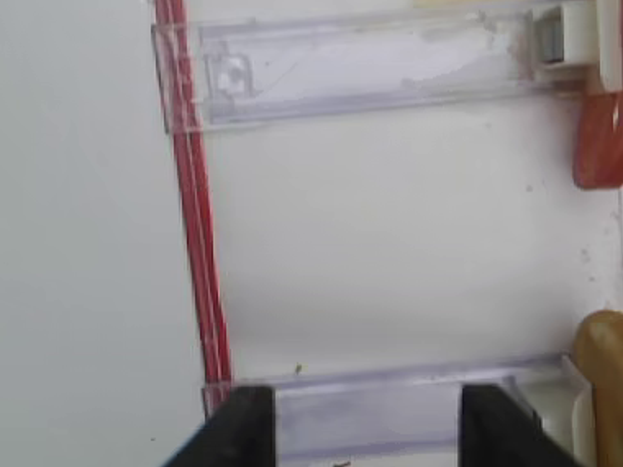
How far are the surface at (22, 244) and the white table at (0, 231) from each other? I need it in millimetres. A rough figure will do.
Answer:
Approx. 9 mm
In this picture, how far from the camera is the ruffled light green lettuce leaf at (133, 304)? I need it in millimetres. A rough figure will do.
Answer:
Not in the image
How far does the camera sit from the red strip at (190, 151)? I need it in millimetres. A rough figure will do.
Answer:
Approx. 304 mm
